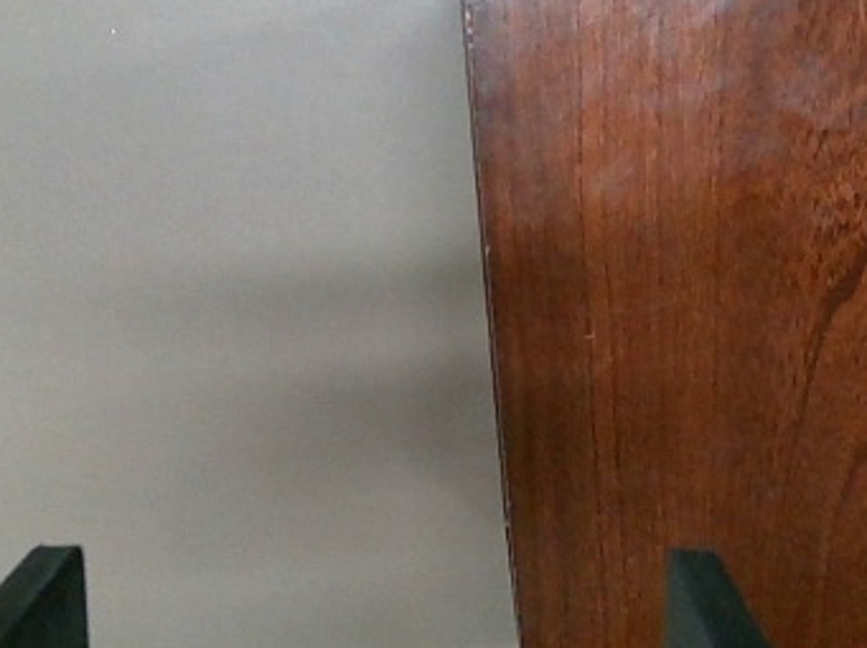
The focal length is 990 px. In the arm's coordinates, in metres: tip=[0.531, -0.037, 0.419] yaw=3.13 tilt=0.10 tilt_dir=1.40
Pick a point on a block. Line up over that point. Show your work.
Block: pixel (814, 171)
Going straight down, the gripper lands at: (434, 170)
Error right in the image ≈ 0.148 m
Error up in the image ≈ 0.031 m
Image right, in the arm's axes = (cos(yaw), sin(yaw)) = (cos(3.13), sin(3.13)) = (-1.000, 0.012)
Image up, in the arm's axes = (-sin(yaw), cos(yaw)) = (-0.012, -1.000)
Move = error right × image right + error up × image up = 0.148 × (-1.000, 0.012) + 0.031 × (-0.012, -1.000) = (-0.148, -0.029) m
Goal = tip + move = (0.531, -0.037) + (-0.148, -0.029) = (0.383, -0.066) m
Length of the move = √((-0.148)² + (-0.029)²) = 0.151 m
Lined up before the move (within 0.02 m)? 0.151 ≥ 0.02, so no
